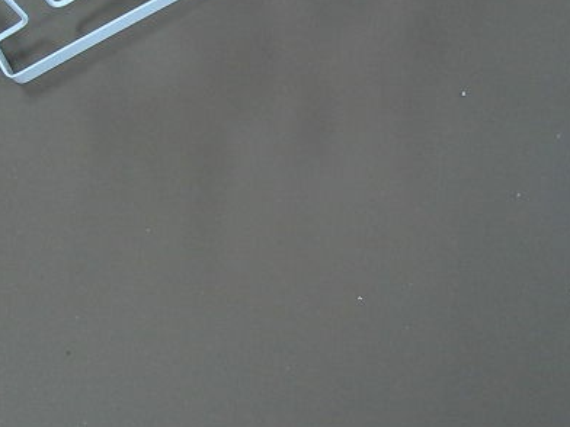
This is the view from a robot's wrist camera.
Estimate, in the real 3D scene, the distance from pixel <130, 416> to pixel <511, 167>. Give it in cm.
~25.4 cm
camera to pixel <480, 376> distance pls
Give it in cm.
~37.9 cm
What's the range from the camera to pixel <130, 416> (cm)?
~37.9 cm
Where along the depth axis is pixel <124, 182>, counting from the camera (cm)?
~38.7 cm
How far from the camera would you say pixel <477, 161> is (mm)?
~386 mm
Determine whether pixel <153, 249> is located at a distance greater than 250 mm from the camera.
Yes
